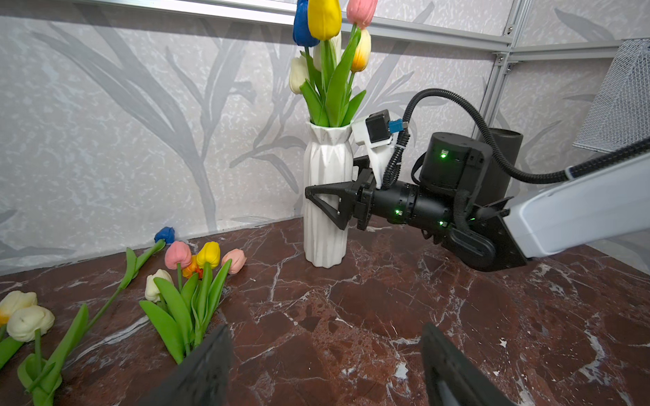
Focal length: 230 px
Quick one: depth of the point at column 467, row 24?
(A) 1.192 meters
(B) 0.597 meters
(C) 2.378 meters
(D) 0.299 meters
B
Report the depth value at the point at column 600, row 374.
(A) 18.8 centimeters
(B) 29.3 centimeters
B
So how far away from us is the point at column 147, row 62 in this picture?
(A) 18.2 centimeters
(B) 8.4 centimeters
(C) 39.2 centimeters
C
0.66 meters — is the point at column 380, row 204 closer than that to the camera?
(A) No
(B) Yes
B
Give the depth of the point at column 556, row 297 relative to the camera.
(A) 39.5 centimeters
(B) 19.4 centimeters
A
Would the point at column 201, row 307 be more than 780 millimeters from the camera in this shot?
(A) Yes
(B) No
B
